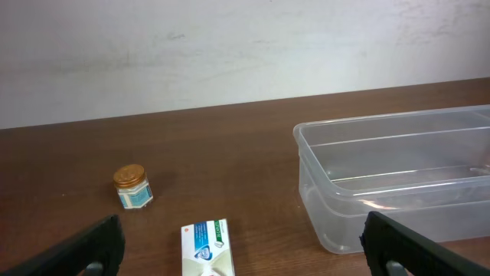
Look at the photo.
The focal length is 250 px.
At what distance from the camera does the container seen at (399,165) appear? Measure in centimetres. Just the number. 34.7
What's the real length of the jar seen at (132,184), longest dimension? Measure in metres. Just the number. 0.060
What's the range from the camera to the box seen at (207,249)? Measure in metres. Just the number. 0.249
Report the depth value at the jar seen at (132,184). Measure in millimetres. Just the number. 317
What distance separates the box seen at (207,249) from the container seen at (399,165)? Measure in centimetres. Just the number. 28.3
